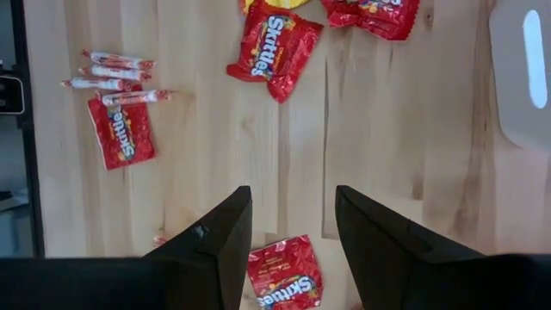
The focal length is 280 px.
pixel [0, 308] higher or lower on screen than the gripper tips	lower
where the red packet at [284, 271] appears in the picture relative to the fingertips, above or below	below
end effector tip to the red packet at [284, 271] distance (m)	0.19
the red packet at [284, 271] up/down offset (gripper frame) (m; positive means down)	0.15
